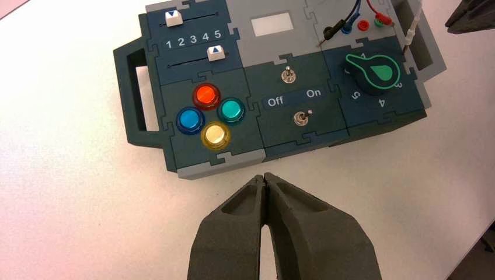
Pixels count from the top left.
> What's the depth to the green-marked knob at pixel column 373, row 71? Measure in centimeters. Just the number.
28.1
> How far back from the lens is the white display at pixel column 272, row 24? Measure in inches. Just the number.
12.2
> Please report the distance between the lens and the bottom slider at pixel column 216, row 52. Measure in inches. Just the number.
11.2
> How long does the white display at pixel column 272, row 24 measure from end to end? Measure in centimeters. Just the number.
4.9
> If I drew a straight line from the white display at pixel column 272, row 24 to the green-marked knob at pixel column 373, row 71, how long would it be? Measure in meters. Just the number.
0.132
